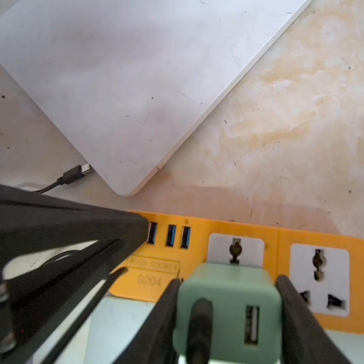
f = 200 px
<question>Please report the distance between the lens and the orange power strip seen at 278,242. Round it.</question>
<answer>4 in</answer>
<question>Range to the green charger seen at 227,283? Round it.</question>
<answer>3 in</answer>
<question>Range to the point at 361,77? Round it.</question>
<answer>6 in</answer>
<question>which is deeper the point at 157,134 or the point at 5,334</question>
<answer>the point at 157,134</answer>
